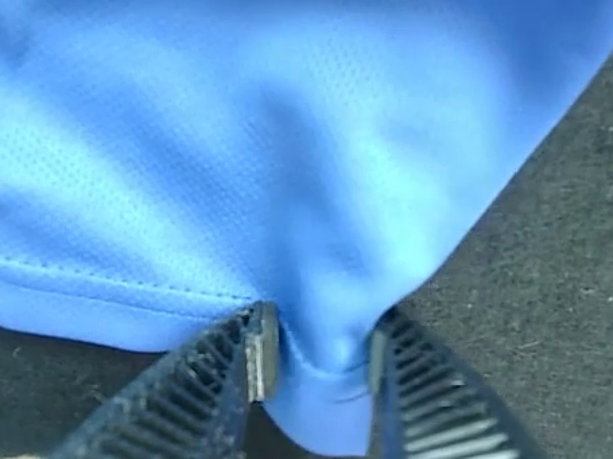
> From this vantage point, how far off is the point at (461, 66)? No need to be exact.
The point at (461, 66) sits about 11 cm away.
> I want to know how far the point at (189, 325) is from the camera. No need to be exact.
Around 12 cm.
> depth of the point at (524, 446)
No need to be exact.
Close to 9 cm.
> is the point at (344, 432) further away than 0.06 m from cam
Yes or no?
Yes
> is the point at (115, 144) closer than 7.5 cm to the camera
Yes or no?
No
